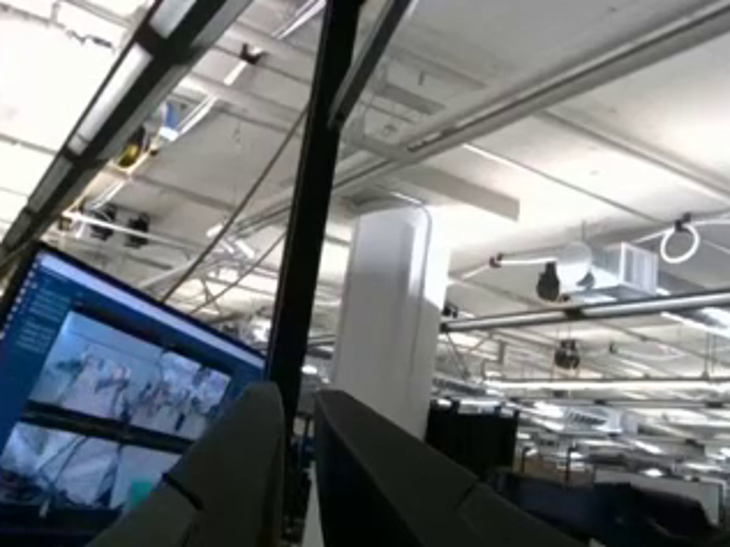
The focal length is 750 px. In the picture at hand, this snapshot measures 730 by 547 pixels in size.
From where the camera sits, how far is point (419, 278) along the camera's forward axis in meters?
2.382

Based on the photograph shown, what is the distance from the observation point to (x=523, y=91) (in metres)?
1.965

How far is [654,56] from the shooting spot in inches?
70.46

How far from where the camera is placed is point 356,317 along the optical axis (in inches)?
94.47

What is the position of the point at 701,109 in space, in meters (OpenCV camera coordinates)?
(0.837, -0.416, 2.083)

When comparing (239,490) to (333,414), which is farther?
(333,414)

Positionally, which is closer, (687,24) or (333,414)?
(333,414)

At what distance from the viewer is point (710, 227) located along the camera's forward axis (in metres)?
2.681

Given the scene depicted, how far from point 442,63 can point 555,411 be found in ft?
9.339

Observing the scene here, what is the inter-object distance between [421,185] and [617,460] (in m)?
2.457

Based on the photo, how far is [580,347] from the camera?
4.223 metres

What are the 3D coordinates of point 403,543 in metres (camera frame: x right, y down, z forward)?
(0.003, 0.025, 0.069)

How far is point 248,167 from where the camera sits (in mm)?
2897

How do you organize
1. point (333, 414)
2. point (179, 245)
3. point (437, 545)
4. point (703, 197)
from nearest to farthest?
point (437, 545), point (333, 414), point (703, 197), point (179, 245)

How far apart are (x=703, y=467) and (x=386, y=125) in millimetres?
3254

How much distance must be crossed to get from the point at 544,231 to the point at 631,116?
84.4 cm

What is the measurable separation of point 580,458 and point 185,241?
8.164ft

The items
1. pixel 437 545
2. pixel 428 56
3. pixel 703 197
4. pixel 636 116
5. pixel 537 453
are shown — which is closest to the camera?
pixel 437 545

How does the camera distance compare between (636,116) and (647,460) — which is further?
(647,460)

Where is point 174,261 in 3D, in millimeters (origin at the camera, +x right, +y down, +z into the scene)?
(-990, -60, 3773)

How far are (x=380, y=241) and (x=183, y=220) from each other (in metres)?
1.432

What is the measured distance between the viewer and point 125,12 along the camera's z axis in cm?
195.8

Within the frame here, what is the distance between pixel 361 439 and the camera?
0.283 feet
